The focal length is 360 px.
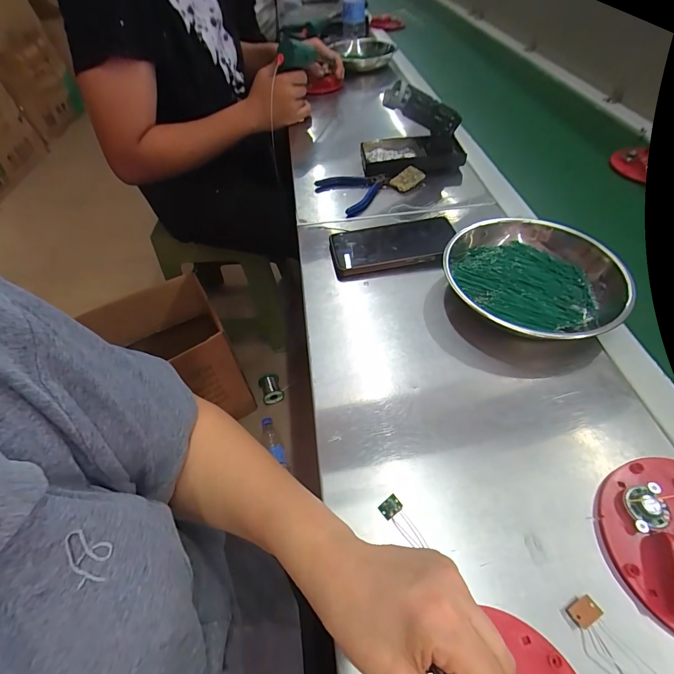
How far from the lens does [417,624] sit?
17.8cm

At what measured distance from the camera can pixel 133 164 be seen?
73.2 centimetres

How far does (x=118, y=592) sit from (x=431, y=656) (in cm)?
15.7

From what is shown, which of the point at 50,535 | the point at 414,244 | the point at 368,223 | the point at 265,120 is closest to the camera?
the point at 50,535

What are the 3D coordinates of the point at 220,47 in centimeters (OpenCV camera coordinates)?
(-25.2, -62.4, 77.8)

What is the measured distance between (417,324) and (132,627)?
0.331 meters

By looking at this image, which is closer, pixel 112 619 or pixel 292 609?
pixel 112 619

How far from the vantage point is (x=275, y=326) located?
50.44 inches

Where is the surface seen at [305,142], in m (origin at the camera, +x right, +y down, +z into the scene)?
(-0.073, -0.457, 0.849)

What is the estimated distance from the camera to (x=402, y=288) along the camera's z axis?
0.432 meters

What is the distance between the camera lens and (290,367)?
1267mm

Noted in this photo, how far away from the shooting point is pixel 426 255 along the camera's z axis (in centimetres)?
45.3

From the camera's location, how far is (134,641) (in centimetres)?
18.0

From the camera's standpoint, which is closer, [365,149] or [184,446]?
[184,446]

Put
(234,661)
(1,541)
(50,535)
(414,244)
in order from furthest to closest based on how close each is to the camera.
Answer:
1. (414,244)
2. (234,661)
3. (50,535)
4. (1,541)

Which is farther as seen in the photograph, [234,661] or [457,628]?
[234,661]

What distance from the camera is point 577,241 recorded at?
412 mm

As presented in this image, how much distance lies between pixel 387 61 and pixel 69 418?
1.187m

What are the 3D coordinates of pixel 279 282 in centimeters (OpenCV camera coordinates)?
(-25.2, -23.6, 157.6)

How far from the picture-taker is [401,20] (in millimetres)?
1337

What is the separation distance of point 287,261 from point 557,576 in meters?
1.351

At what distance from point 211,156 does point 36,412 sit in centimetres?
76.3

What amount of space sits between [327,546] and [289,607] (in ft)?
0.764
